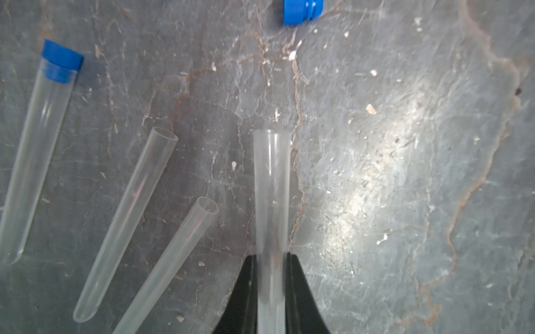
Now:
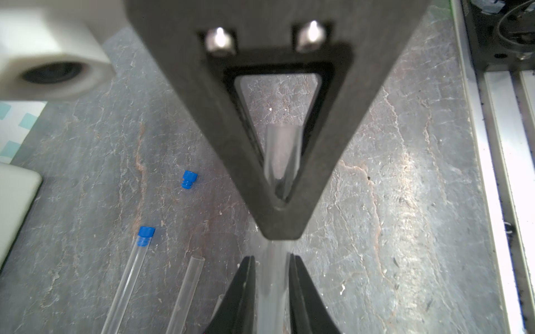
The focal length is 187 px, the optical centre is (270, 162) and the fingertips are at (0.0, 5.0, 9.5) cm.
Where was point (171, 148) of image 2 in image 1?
out of view
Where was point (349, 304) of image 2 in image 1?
[383, 256]
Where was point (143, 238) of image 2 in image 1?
[55, 68]
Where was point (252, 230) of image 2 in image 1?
[267, 116]
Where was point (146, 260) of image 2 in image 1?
[73, 110]
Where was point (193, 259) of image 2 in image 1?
[157, 134]
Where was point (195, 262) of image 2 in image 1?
[160, 139]
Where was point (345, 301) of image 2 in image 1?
[380, 253]
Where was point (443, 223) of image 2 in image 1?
out of view
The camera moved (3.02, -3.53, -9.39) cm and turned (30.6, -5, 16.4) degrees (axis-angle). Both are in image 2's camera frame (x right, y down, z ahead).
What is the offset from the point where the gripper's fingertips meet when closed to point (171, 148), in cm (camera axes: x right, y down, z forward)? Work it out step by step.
In image 1: out of view, so can't triangulate
Estimated depth ≈ 27.0 cm
Right of the camera ≈ -14.4 cm
Down from the camera ≈ -1.8 cm
Offset = (right, down, depth) − fingertips = (-14.4, -1.8, 27.0) − (0.0, 5.0, 9.5) = (-14.4, -6.8, 17.5) cm
Would the fingertips close on that exact spot? no
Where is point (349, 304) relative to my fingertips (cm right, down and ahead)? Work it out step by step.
In image 1: (383, 256)
Lens distortion: small
Without the rotation = (383, 256) rotated by (-30.6, 5, -16.4) degrees = (539, 390)
Disparity in x = 539 − 349 = 190 px
Pixels from centre = 539 − 270 = 269 px
Depth = (focal length × move right − pixels from centre × move ahead) / disparity = (187 × 3.02 − 269 × (-9.39)) / 190 = (564.74 − (-2525.91)) / 190 = 3090.65 / 190 = 16.3 cm
Right of the camera ≈ 6.8 cm
Down from the camera ≈ 11.6 cm
Offset = (right, down, depth) − fingertips = (6.8, 11.6, 16.3) − (0.0, 5.0, 9.5) = (6.8, 6.6, 6.8) cm
Would the fingertips close on that exact spot? no
